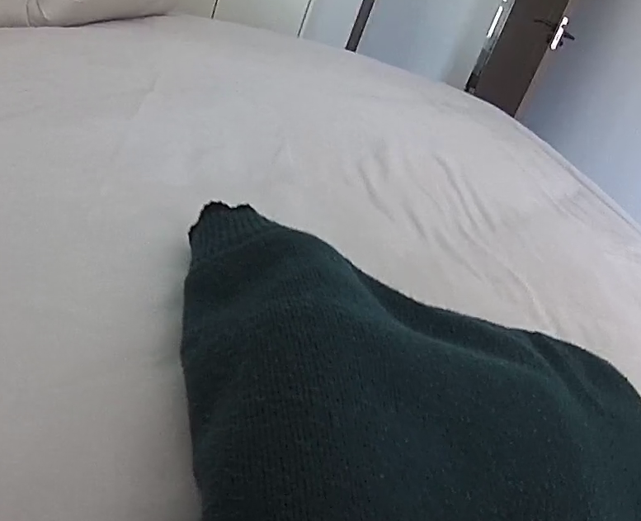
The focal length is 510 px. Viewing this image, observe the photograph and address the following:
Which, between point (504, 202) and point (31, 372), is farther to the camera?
point (504, 202)

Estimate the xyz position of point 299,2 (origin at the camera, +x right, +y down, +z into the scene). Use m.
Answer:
(-0.064, -1.219, 2.145)

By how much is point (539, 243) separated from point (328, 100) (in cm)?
37.3

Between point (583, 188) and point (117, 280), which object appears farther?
point (583, 188)

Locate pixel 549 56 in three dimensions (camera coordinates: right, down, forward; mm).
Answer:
(1063, -1029, 2107)

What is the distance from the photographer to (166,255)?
0.883 feet

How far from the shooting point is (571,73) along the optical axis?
7.027 ft

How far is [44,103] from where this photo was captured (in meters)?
0.442

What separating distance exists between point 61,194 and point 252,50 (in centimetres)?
78.7

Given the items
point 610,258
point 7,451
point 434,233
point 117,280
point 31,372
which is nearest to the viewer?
point 7,451

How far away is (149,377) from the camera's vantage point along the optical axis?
0.628ft

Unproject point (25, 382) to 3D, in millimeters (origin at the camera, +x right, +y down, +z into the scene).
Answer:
(-113, 41, 168)

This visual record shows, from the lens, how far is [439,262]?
37.1 cm

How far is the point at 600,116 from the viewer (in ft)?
6.439

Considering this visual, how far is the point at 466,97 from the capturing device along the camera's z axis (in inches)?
54.97

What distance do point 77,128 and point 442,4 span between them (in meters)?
3.570

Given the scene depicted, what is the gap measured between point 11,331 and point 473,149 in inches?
28.86

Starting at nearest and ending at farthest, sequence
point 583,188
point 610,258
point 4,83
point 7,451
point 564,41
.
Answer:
point 7,451, point 4,83, point 610,258, point 583,188, point 564,41

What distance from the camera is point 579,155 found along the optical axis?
6.745ft

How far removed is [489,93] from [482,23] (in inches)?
52.60

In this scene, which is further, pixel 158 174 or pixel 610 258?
pixel 610 258

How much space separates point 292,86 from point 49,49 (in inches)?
15.25

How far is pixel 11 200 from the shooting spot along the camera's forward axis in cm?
27.6
